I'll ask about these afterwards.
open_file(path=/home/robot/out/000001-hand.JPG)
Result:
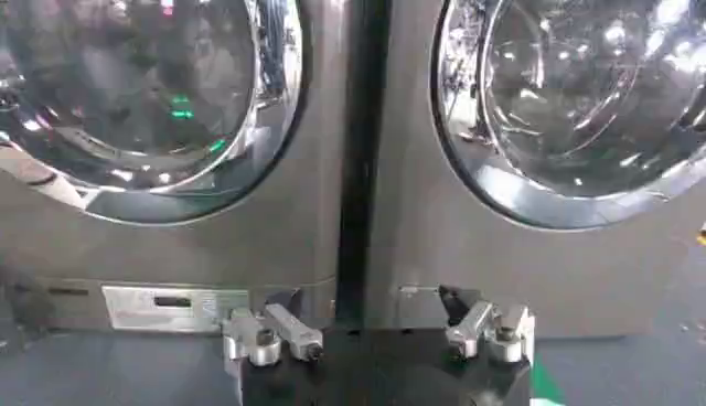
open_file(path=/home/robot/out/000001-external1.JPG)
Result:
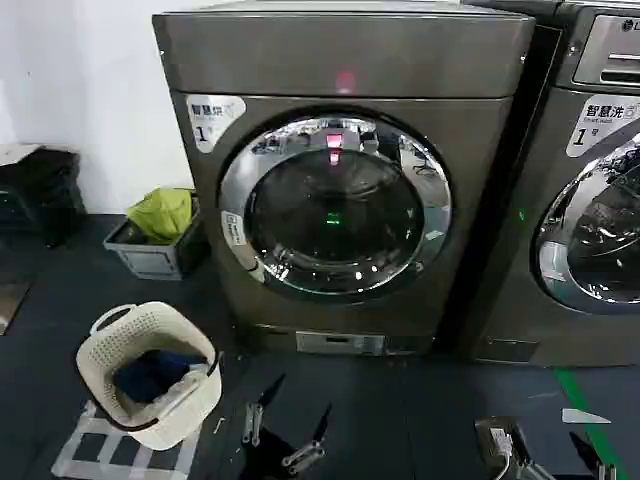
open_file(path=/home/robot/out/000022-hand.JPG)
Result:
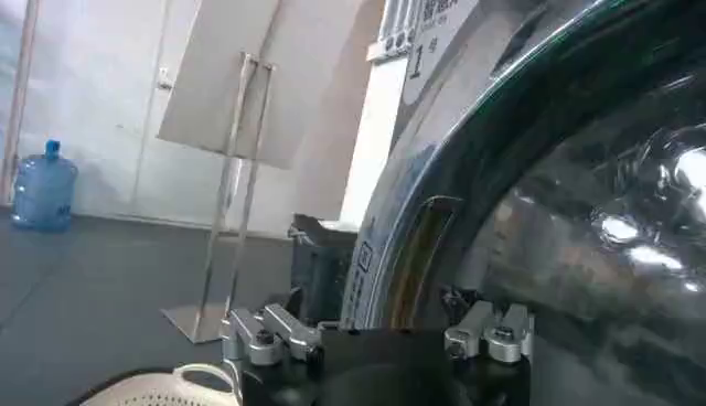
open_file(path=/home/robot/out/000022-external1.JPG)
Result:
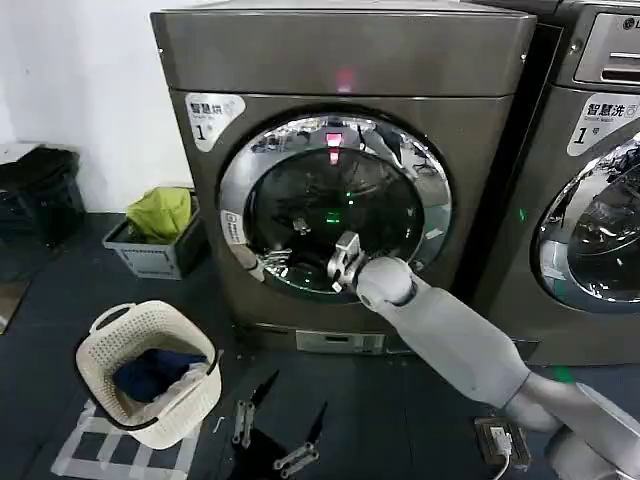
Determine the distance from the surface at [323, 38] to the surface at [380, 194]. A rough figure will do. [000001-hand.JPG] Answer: 12 inches
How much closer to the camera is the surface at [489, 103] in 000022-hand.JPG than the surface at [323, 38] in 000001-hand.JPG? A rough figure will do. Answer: 15 inches
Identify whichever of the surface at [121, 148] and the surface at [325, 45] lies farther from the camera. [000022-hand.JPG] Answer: the surface at [121, 148]
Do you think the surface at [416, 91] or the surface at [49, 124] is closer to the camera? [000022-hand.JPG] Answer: the surface at [416, 91]
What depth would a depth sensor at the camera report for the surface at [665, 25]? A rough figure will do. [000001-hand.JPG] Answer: 26 inches
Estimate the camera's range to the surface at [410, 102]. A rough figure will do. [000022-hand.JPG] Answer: 14 inches
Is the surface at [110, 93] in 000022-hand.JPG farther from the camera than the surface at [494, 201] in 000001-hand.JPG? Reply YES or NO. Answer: YES
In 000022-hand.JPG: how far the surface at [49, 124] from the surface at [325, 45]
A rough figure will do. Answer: 89 inches
